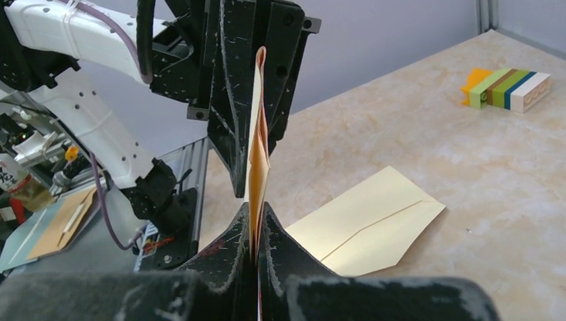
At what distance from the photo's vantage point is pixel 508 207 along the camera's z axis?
0.43 meters

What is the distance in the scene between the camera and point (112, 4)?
2.232 ft

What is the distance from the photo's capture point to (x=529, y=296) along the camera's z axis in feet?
1.15

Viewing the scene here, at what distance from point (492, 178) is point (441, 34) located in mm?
481

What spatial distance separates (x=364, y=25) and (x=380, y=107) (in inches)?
8.52

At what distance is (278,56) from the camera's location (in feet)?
0.69

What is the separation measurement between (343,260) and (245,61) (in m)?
0.34

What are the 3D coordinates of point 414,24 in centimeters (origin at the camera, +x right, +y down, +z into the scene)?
(30.4, -31.6, 79.1)

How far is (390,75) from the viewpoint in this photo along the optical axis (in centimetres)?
77.3

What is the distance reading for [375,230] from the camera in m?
0.48

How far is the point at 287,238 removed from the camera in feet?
0.33

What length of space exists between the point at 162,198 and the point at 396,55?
0.64 metres

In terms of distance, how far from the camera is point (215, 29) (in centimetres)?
21.3

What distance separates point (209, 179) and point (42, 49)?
1.377 ft

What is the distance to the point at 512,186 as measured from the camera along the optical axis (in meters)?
0.45

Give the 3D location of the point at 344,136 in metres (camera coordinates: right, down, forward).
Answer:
(0.119, -0.047, 0.669)

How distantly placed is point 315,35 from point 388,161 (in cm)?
36.8

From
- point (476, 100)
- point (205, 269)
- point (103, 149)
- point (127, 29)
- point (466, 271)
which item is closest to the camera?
point (205, 269)

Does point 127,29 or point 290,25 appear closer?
point 290,25

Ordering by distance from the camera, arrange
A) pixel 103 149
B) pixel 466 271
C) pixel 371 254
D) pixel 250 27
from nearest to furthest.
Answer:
pixel 250 27 → pixel 466 271 → pixel 371 254 → pixel 103 149

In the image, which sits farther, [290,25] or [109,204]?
[109,204]

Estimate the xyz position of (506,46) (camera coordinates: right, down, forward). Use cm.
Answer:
(44.7, -22.7, 68.7)

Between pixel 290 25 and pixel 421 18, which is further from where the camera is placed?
pixel 421 18
